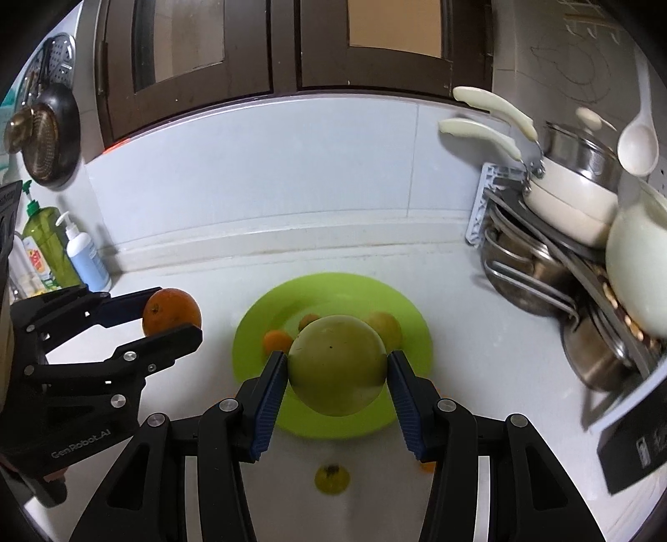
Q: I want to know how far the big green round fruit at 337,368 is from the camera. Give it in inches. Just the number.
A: 4.0
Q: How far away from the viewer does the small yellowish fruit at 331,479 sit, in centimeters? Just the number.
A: 16.4
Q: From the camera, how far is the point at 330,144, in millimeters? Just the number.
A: 341
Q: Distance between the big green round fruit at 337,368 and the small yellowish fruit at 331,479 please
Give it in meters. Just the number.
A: 0.136
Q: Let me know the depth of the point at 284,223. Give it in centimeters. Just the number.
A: 41.8
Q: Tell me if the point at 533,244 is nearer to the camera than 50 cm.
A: Yes
